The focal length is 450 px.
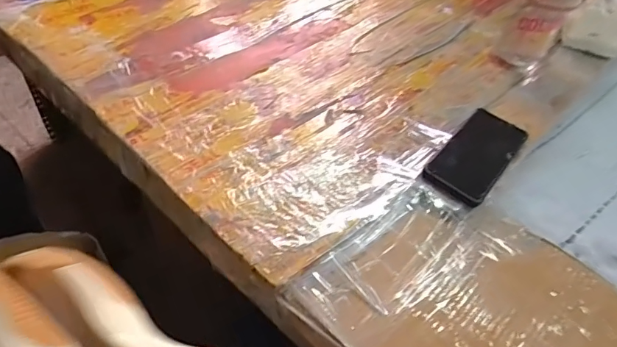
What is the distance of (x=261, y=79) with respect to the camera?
671 mm

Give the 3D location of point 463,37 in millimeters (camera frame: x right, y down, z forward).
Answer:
(285, -249, 821)

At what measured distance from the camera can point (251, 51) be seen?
72.8cm

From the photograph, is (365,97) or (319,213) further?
(365,97)

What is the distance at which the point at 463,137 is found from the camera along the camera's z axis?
58.3cm

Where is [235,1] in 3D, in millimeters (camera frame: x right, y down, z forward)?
(-139, -326, 847)

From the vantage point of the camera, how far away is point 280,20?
805mm

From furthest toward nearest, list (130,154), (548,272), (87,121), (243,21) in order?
(243,21) → (87,121) → (130,154) → (548,272)

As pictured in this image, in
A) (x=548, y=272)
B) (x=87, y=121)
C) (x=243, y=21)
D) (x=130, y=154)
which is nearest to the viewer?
(x=548, y=272)

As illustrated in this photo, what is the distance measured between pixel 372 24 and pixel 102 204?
979 mm

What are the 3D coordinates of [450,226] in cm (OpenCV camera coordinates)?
(16.4, 6.1, 51.4)

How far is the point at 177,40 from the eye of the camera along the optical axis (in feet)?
2.399

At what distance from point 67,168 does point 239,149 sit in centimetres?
100.3

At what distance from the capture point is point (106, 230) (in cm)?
136.4

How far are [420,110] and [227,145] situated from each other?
11.62 inches

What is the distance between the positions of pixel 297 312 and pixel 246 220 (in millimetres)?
114

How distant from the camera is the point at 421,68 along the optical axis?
0.739 m

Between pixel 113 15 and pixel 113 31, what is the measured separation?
5.9 centimetres

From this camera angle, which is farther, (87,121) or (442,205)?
(87,121)

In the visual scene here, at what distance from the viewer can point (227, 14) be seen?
813 millimetres

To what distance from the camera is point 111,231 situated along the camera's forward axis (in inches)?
53.51

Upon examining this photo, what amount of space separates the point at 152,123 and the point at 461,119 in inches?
16.76

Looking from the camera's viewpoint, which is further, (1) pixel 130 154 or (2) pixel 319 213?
(1) pixel 130 154
